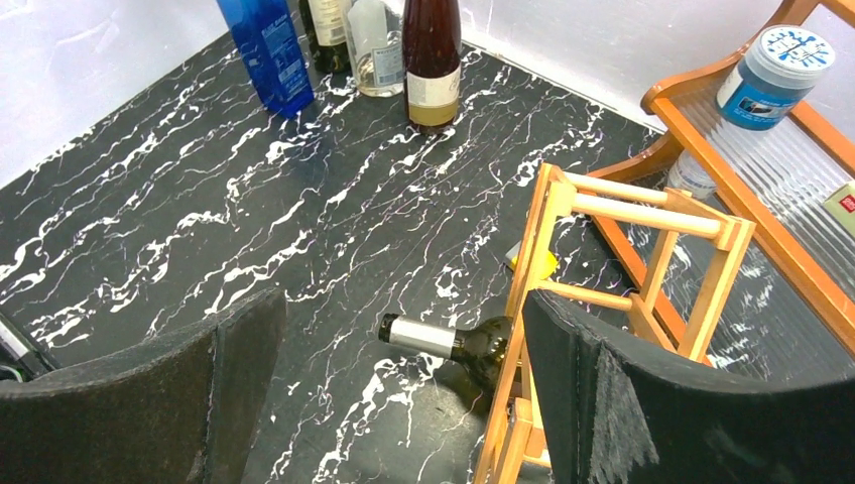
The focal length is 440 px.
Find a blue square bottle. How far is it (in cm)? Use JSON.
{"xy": [259, 22], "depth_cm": 51.2}
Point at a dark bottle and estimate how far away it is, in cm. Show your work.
Location: (425, 44)
Edges: (404, 67), (460, 67)
Apparent span = 460 - 404 = 56 px
Physical span ≈ 6.8 cm
Distance from the camera = focal length × physical span / apparent span = 440 × 6.8 / 56 = 53.4 cm
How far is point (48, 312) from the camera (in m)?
0.50
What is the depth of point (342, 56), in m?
0.67
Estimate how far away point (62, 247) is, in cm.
54.2
